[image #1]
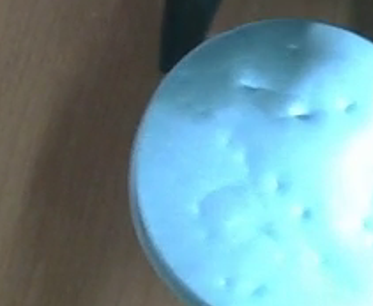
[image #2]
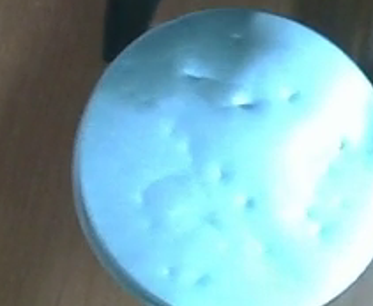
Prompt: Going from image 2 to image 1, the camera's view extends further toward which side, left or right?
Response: Left

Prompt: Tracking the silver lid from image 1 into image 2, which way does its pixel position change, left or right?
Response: Left

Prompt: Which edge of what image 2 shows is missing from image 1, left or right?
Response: Right

